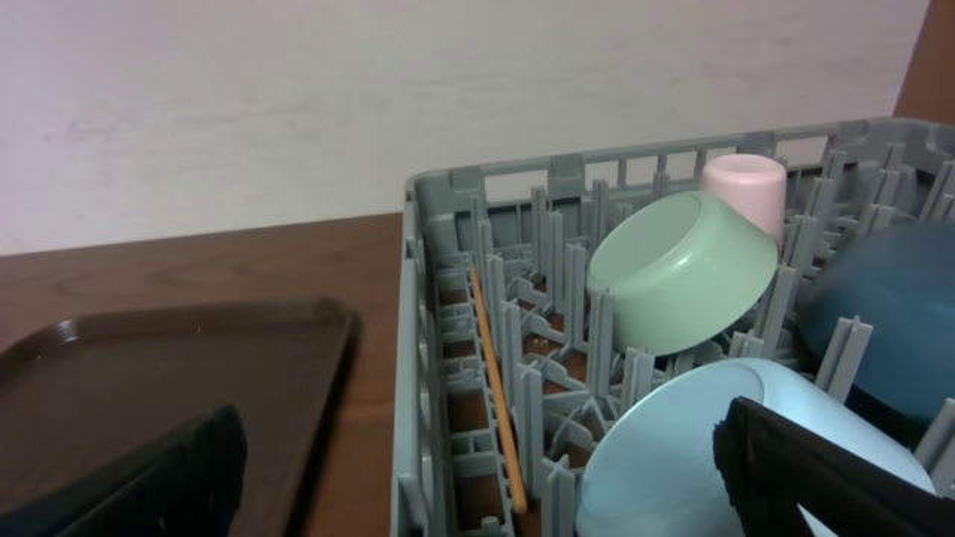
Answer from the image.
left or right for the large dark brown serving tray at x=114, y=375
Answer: left
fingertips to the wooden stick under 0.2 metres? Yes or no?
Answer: no
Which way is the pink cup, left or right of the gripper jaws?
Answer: right
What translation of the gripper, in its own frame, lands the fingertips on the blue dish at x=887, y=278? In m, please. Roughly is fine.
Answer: 0.21 metres to the right, then 0.04 metres down, then 0.15 metres forward
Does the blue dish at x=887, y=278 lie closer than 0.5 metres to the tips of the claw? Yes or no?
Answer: yes
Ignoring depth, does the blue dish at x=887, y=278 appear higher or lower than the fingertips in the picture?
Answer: higher
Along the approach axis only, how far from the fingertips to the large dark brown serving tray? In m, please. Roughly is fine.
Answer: approx. 0.26 metres
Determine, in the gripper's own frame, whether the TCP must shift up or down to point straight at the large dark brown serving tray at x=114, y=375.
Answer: down
